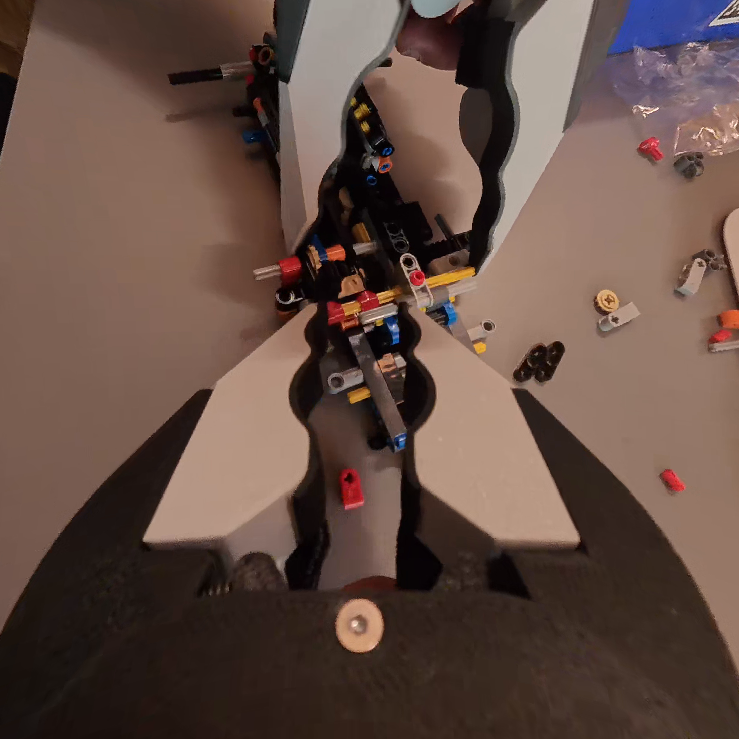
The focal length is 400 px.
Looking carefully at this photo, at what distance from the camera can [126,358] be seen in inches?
6.43

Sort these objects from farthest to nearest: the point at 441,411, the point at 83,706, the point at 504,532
1. the point at 441,411
2. the point at 504,532
3. the point at 83,706

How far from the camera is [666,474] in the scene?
198 mm

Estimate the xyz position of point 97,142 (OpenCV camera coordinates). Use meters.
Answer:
(-0.127, -0.107, 0.181)

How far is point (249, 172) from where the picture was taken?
0.638ft

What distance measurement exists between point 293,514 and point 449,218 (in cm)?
18.6

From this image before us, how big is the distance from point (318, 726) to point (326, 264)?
141 mm

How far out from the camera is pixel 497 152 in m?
0.15

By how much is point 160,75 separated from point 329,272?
0.15 m

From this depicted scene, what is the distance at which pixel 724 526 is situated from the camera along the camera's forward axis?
202 millimetres

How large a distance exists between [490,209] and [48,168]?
0.20 meters

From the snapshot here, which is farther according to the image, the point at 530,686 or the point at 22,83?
the point at 22,83

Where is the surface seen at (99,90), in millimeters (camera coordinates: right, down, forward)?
(-132, -137, 188)

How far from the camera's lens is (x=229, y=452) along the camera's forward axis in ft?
0.26

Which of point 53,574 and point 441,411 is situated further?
point 441,411

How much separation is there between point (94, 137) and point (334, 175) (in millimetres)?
114

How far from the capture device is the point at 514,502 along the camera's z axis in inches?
2.78

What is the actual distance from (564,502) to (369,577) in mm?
115

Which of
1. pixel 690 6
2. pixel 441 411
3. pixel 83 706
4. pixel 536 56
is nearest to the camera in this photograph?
pixel 83 706

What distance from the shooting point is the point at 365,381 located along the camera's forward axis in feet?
0.55

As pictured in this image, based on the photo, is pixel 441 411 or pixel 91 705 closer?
pixel 91 705

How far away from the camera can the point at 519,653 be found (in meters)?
0.05

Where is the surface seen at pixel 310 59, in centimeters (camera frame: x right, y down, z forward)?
(-1.7, -9.2, 11.3)
